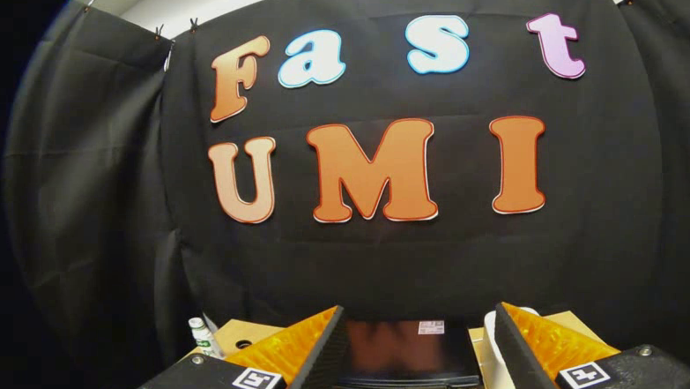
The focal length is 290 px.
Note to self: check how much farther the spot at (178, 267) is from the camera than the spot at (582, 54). 40 cm.
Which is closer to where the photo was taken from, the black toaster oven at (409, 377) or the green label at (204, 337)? The black toaster oven.
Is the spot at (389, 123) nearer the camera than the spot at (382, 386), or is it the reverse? The spot at (382, 386).
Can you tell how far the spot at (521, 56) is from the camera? 63 cm.
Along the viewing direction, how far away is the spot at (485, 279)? 70 cm.
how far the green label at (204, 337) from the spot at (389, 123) 77 cm.
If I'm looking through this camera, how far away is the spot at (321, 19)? 80 cm.
